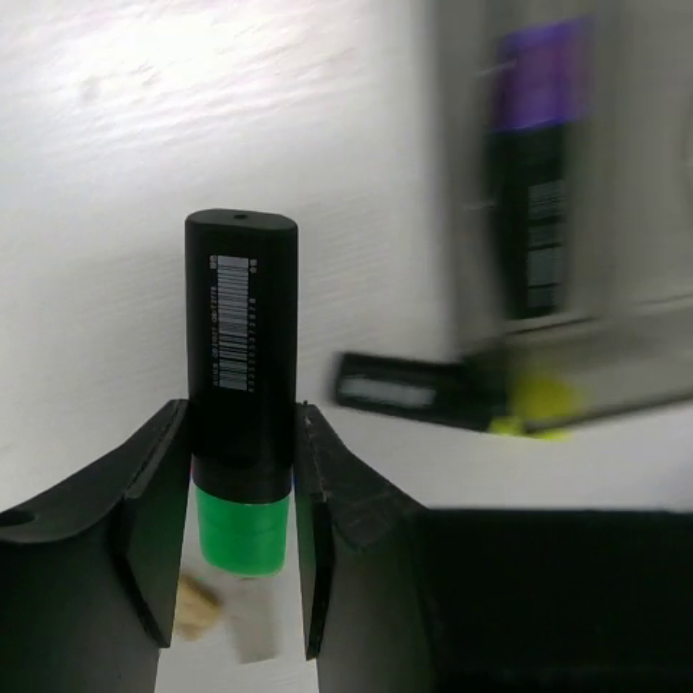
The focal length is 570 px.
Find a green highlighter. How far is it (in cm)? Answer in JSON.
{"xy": [240, 253], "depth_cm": 12.0}
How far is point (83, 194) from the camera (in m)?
0.211
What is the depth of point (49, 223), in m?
0.213
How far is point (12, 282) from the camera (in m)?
0.218
